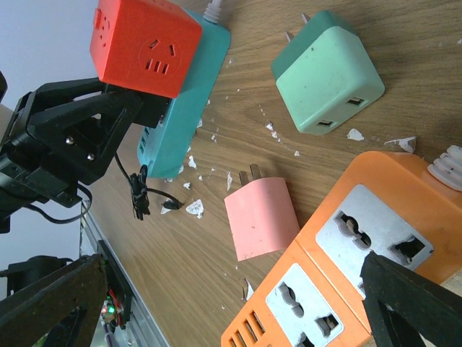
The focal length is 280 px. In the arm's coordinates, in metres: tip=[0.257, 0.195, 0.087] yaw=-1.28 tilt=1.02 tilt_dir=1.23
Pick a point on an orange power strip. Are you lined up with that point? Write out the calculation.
Orange power strip: pixel (346, 238)
Spot straight below the gripper: (318, 253)
Offset right in the picture ≈ 0.014 m
Offset up in the picture ≈ 0.007 m
Picture right, in the arm's axes = (cos(yaw), sin(yaw)) = (cos(-1.28), sin(-1.28)) = (0.287, -0.958)
Picture up, in the arm's axes = (-sin(yaw), cos(yaw)) = (0.958, 0.287)
Move = offset right * picture right + offset up * picture up = 0.014 * (0.287, -0.958) + 0.007 * (0.958, 0.287) = (0.011, -0.011) m
Goal = tip + move = (0.257, 0.195) + (0.011, -0.011) = (0.268, 0.184) m
Distance to move = sqrt(0.011^2 + (-0.011)^2) = 0.016 m
Lined up (within 0.02 m)? 0.016 < 0.02, so yes
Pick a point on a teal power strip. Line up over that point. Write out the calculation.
Teal power strip: pixel (184, 108)
Spot straight below the gripper: (318, 253)
Offset right in the picture ≈ -0.143 m
Offset up in the picture ≈ 0.101 m
Picture right, in the arm's axes = (cos(yaw), sin(yaw)) = (cos(-1.28), sin(-1.28)) = (0.287, -0.958)
Picture up, in the arm's axes = (-sin(yaw), cos(yaw)) = (0.958, 0.287)
Move = offset right * picture right + offset up * picture up = -0.143 * (0.287, -0.958) + 0.101 * (0.958, 0.287) = (0.056, 0.166) m
Goal = tip + move = (0.257, 0.195) + (0.056, 0.166) = (0.313, 0.361) m
Distance to move = sqrt(0.056^2 + 0.166^2) = 0.175 m
Lined up already (within 0.02 m)? 0.175 >= 0.02, so no
